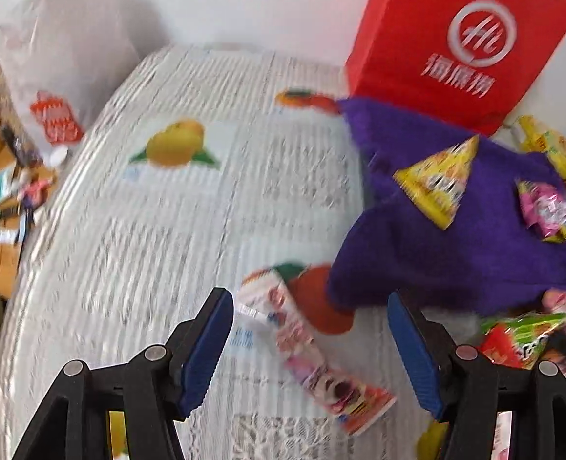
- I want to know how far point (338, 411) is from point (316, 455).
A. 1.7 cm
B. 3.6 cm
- B
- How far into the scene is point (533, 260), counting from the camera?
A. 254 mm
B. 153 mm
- A
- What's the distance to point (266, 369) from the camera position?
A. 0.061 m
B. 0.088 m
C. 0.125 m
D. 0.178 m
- D
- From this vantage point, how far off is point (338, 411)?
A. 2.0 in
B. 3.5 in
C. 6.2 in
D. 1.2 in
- C
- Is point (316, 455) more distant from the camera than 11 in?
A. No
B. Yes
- A
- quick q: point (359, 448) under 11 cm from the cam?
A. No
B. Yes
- A
